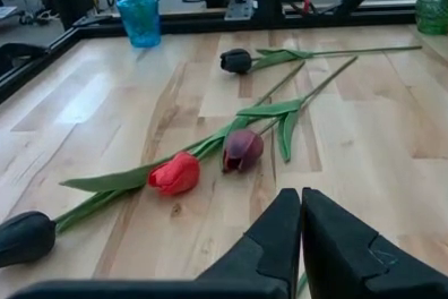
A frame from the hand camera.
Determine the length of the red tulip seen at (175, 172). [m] It's 0.044 m long.
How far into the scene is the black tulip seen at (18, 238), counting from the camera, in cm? Roughly 25.2 cm.
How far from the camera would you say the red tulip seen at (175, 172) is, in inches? Somewhere near 12.3 in.
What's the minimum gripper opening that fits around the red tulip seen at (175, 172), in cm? 3.1 cm or so.
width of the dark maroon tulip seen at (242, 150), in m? 0.038 m, roughly.
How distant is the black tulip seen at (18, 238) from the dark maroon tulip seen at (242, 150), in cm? Close to 18.3 cm.
